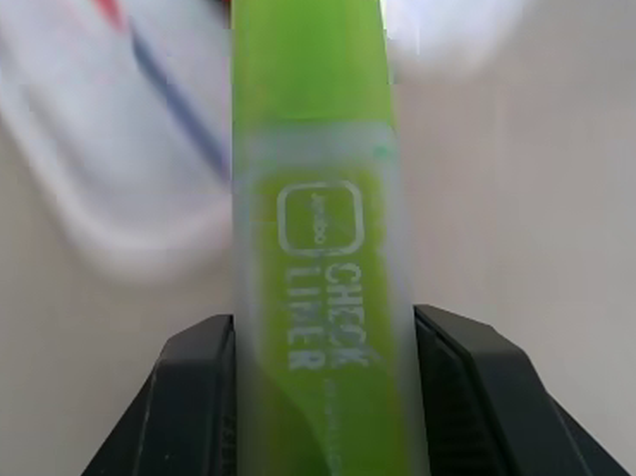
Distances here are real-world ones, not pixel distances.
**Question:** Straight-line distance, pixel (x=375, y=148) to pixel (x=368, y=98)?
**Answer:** 0.8 cm

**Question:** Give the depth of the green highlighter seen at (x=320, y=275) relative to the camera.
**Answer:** 8.5 cm

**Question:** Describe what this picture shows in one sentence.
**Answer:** A green highlighter with the words "CHECK LINER" on it is between two black gripper fingers, above a pale surface with a blurry white object in the background.

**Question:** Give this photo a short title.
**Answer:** Green highlighter between gripper fingers

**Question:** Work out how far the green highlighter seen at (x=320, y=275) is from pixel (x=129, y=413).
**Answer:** 2.9 cm

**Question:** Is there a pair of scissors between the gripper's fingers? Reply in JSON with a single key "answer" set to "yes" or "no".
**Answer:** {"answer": "no"}

